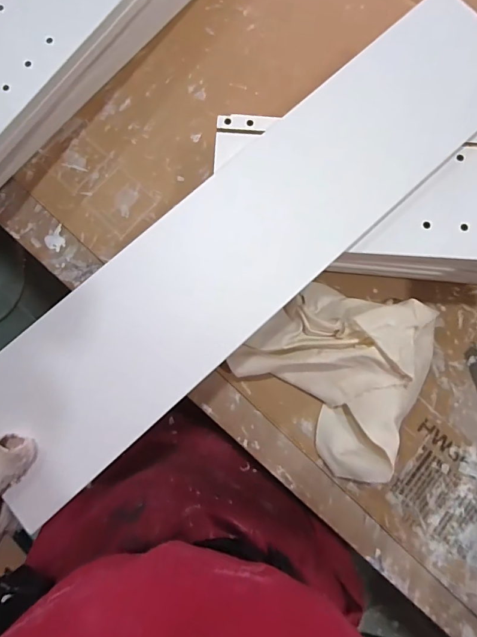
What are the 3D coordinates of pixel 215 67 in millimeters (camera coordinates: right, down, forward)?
(-28, -302, 453)

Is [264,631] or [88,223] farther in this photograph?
[88,223]

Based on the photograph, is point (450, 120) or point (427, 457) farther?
point (427, 457)

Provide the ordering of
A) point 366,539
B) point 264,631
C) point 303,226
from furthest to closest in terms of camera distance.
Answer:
1. point 366,539
2. point 303,226
3. point 264,631

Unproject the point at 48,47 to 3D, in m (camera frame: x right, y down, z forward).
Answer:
(-0.185, -0.266, 0.361)

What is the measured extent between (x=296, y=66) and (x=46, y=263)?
370mm

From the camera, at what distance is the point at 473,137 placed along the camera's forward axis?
0.356 m

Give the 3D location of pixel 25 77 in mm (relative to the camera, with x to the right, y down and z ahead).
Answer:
(-205, -234, 358)

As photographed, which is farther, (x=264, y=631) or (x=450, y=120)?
(x=450, y=120)

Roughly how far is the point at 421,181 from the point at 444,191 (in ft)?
0.075

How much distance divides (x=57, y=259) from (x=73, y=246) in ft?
0.073

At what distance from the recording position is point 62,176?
0.436m

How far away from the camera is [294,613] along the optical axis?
9.21 inches

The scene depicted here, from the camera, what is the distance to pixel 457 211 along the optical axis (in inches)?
13.90

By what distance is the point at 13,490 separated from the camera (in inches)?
12.15

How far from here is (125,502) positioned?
384 mm

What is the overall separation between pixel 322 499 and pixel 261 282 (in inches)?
9.25

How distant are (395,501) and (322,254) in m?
0.256

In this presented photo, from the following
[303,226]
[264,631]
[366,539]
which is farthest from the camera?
[366,539]

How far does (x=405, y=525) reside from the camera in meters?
0.426

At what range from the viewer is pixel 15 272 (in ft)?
4.239

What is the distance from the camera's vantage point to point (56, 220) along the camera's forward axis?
0.436 metres

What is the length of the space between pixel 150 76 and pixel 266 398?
386 millimetres
